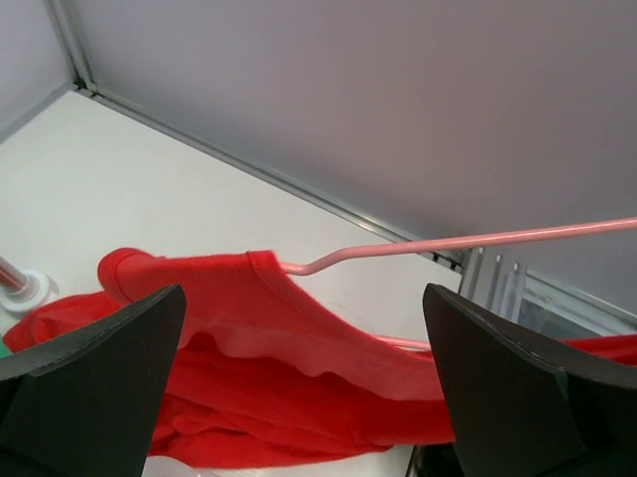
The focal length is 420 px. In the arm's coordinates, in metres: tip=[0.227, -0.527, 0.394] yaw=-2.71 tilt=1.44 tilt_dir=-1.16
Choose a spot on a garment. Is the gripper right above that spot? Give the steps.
Garment: at (277, 383)
Where the gripper would land: (258, 430)
Error right in the image ≈ 0.019 m
Error up in the image ≈ 0.050 m
Image right, in the arm's axes = (cos(yaw), sin(yaw)) = (cos(-2.71), sin(-2.71)) = (-0.908, -0.418)
Image up, in the arm's axes = (-sin(yaw), cos(yaw)) = (0.418, -0.908)
Move = error right × image right + error up × image up = 0.019 × (-0.908, -0.418) + 0.050 × (0.418, -0.908) = (0.004, -0.053) m
Target = tip + move = (0.227, -0.527) + (0.004, -0.053) = (0.231, -0.580) m
Length of the move = √(0.004² + (-0.053)²) = 0.053 m
Lined up (within 0.02 m)? 0.053 ≥ 0.02, so no
